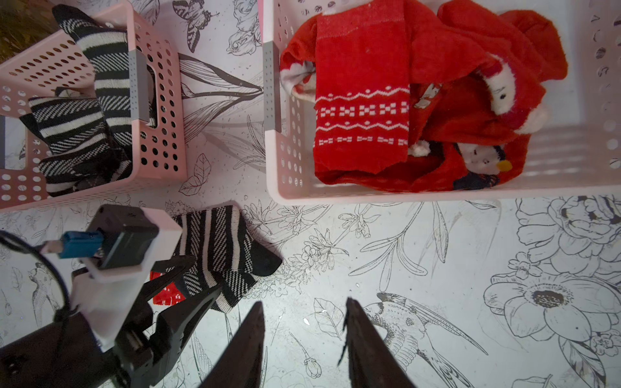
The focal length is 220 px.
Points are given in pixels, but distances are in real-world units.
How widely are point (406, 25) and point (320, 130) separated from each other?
0.099m

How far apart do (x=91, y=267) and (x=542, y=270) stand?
1.205 ft

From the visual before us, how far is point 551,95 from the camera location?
20.8 cm

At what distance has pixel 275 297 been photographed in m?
0.276

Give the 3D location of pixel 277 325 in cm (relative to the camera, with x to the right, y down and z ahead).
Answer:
(-3.4, 15.8, 27.3)

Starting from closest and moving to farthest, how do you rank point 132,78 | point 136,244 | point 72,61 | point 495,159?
point 136,244 < point 495,159 < point 132,78 < point 72,61

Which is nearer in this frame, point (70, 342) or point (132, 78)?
point (70, 342)

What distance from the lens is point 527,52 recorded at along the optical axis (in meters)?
0.176

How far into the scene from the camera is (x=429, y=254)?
0.232 m

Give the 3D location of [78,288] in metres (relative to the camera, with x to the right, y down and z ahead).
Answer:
(-0.171, 0.070, 0.164)

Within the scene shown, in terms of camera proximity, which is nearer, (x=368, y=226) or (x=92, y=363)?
(x=92, y=363)

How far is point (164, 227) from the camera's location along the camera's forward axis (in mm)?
162

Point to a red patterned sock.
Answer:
(166, 295)

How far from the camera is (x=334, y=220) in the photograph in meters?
0.261

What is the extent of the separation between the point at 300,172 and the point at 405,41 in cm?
14.6

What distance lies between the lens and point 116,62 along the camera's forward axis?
278mm

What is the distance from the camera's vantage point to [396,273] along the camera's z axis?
9.45 inches

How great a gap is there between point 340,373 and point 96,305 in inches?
9.59
